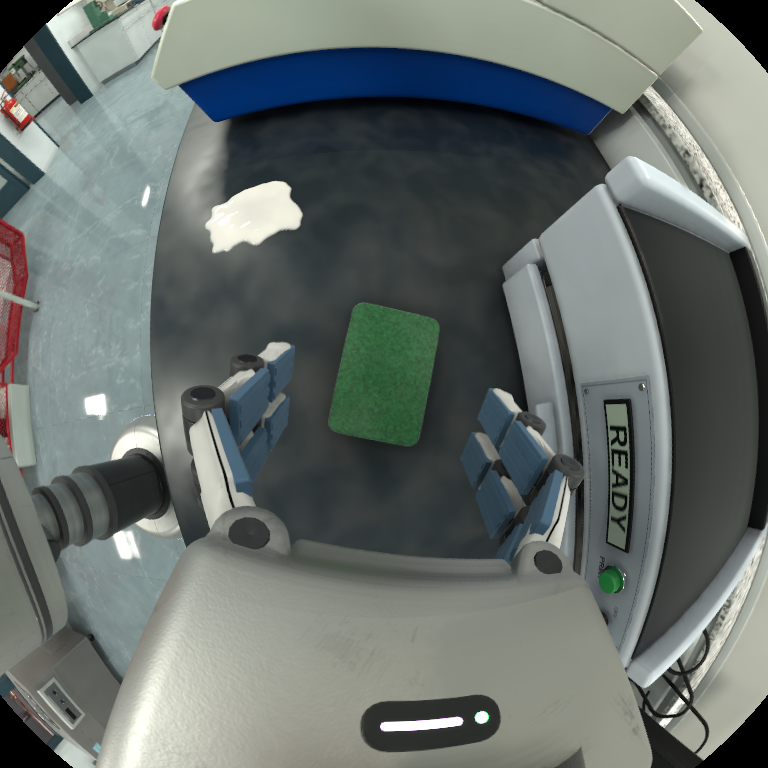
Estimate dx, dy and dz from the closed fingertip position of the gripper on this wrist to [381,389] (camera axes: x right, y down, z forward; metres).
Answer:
(-0.002, -0.012, 0.057)

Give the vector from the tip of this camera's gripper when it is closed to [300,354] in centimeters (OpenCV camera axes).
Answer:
(-6.8, -4.0, 8.5)

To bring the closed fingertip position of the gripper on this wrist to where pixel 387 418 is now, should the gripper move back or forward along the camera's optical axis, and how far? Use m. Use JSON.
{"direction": "forward", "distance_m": 0.056}

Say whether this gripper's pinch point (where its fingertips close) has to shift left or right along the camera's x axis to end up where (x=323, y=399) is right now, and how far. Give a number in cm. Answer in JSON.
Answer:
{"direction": "left", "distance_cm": 4.9}

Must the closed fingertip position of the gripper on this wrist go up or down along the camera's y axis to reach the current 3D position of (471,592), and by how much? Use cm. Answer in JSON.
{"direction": "down", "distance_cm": 2.0}

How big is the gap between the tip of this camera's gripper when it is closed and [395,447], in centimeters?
9.5

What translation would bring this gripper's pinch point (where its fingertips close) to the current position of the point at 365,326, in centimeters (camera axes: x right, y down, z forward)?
(-1.4, -5.7, 5.9)

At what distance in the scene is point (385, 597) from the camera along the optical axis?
39 mm

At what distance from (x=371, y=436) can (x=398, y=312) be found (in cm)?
9.0

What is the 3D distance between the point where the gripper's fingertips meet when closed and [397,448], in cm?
9.5

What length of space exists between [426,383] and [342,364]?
2.38 inches

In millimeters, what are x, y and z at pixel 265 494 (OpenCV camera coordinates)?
(-98, 91, 222)

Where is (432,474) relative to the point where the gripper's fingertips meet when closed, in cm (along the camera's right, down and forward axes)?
(4.0, 5.9, 8.9)

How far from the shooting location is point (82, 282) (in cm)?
93.4

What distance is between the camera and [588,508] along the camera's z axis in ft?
0.580

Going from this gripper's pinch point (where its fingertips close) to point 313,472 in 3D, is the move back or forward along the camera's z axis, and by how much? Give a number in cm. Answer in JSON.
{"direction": "forward", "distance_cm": 7.9}

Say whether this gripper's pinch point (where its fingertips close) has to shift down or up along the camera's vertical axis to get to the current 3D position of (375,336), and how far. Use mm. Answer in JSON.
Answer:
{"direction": "up", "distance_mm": 49}

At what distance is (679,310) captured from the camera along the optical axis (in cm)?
11.0

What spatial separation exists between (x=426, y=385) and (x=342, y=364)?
0.061m

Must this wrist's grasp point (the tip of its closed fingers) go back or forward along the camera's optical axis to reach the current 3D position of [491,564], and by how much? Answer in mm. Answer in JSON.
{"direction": "back", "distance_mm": 95}
